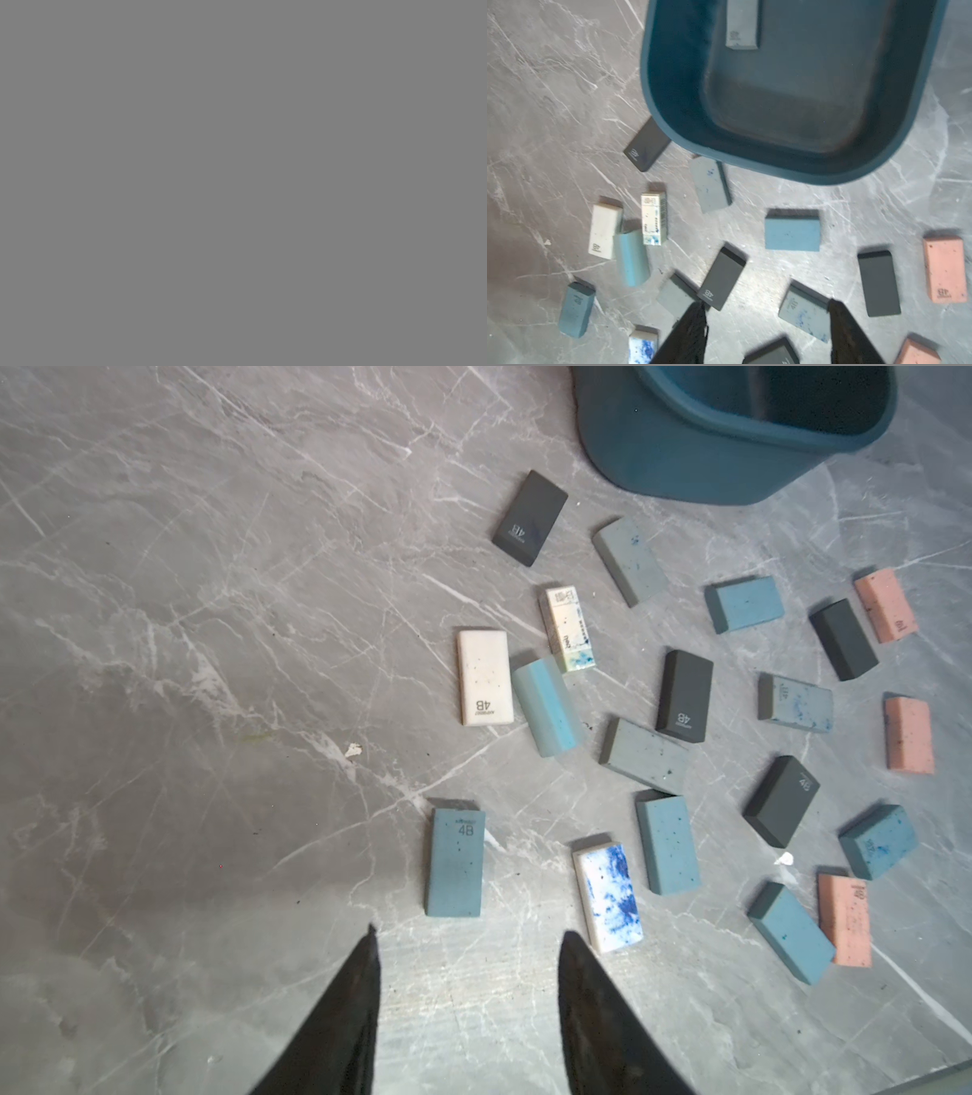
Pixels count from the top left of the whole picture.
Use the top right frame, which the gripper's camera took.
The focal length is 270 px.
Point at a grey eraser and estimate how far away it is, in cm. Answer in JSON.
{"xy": [742, 13], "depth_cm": 20.8}
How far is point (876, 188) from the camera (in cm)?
21.3
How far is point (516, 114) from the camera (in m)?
0.262
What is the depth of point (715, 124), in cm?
21.9
